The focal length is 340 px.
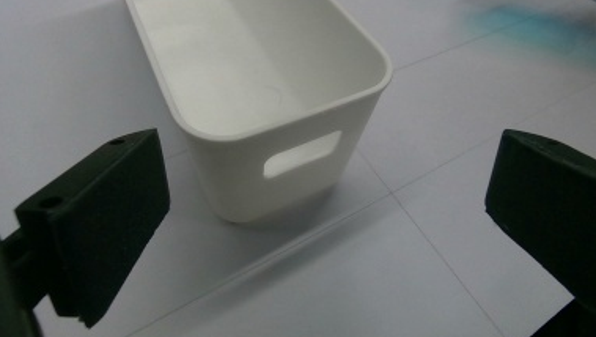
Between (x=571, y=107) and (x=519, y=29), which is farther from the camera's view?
(x=519, y=29)

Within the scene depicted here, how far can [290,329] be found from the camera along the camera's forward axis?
177 mm

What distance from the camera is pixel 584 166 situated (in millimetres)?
66

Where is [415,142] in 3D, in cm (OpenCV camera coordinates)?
(8.7, -1.9, 25.0)

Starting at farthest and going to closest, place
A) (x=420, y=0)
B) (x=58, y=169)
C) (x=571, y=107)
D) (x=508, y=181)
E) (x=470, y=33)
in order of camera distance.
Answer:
(x=420, y=0)
(x=470, y=33)
(x=571, y=107)
(x=58, y=169)
(x=508, y=181)

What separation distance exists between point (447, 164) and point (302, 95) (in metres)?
0.116

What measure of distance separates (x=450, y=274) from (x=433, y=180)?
0.065 m

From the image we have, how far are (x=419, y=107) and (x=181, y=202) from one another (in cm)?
19.1

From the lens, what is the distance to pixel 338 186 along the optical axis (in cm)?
22.6

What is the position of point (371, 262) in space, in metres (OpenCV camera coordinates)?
(0.044, 0.055, 0.200)

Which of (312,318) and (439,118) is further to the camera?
(439,118)

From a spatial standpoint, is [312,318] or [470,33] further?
[470,33]

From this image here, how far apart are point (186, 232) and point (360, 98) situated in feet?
0.424

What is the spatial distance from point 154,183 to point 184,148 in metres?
0.154

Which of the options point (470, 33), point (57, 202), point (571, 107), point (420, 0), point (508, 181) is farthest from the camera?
point (420, 0)

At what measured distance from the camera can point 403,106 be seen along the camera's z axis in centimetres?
26.9

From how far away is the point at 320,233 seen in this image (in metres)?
0.207

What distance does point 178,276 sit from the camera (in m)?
0.189

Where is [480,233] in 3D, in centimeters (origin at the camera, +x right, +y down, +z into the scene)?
(11.7, 4.2, 21.5)

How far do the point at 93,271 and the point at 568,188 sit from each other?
0.097 metres

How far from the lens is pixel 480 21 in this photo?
1.109 feet

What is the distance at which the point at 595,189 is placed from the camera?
6.3 cm

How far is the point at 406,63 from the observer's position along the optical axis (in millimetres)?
296
